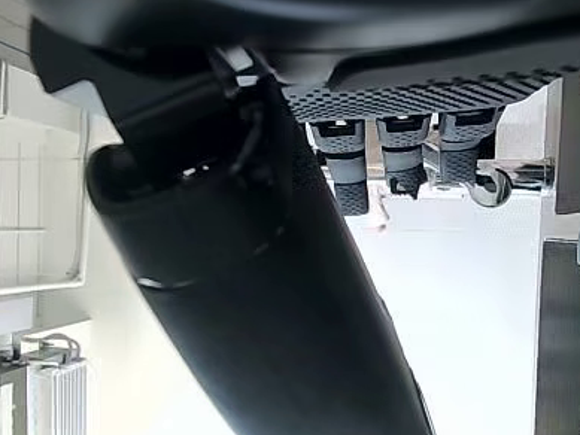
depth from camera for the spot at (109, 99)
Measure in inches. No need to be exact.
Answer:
2 in
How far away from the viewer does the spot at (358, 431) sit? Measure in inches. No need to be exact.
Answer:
3 in
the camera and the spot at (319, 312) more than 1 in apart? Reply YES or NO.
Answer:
YES
